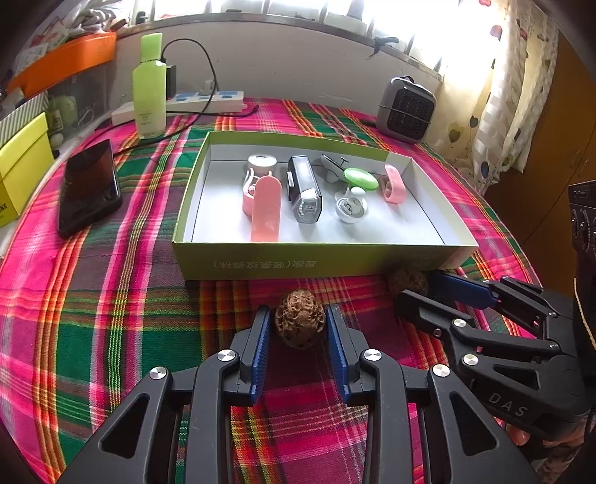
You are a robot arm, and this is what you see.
Looking at this photo, what's the depth of the plaid tabletop at [112, 317]?
a) 0.05 metres b) 0.10 metres
=> b) 0.10 metres
Looking at this photo, what's the depth of the surface at [222, 316]?
a) 0.06 metres b) 0.12 metres
=> b) 0.12 metres
Looking at this photo, what's the depth of the surface at [275, 296]?
a) 0.14 metres b) 0.26 metres c) 0.49 metres
=> a) 0.14 metres
Looking at this photo, what's the depth of the surface at [411, 229]?
a) 0.86 metres b) 0.10 metres c) 0.42 metres d) 0.21 metres
=> d) 0.21 metres
Looking at this photo, what's the depth of the surface at [429, 100]?
a) 0.14 metres b) 0.21 metres c) 0.09 metres d) 0.33 metres
=> d) 0.33 metres
Looking at this photo, what's the depth of the surface at [428, 345]?
a) 0.06 metres b) 0.09 metres c) 0.13 metres
=> c) 0.13 metres
Is the surface at [250, 420] less than 0.066 metres away from where the picture was taken?
a) Yes b) No
=> b) No
